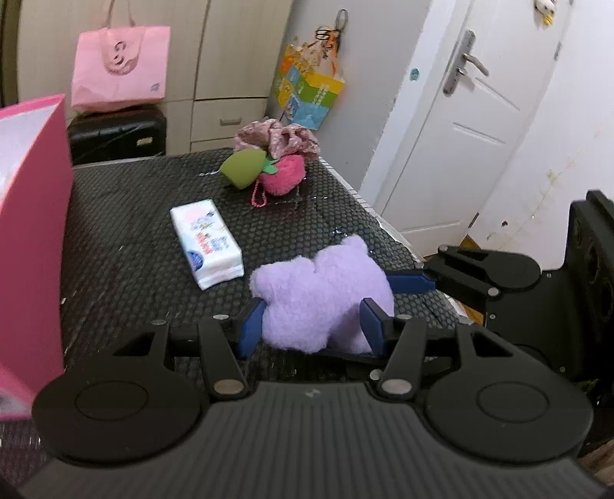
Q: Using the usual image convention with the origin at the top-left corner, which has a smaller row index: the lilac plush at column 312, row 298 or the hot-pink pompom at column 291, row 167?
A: the hot-pink pompom
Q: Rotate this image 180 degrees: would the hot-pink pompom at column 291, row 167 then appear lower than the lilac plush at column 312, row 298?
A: yes
